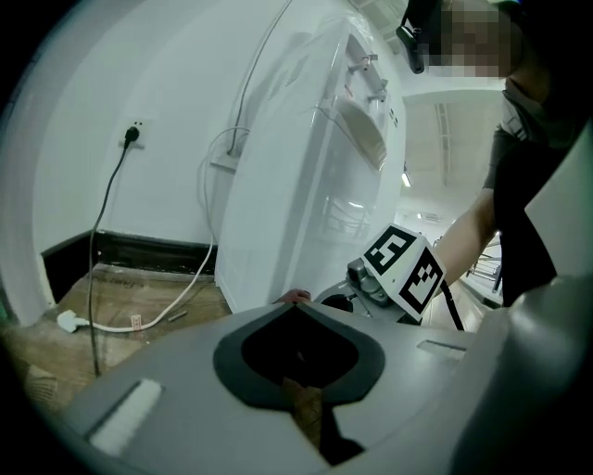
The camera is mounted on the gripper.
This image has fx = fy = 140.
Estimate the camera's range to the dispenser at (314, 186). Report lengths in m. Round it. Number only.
0.18
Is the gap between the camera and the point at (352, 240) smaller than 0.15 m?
No
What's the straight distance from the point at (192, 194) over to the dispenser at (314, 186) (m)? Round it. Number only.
0.36
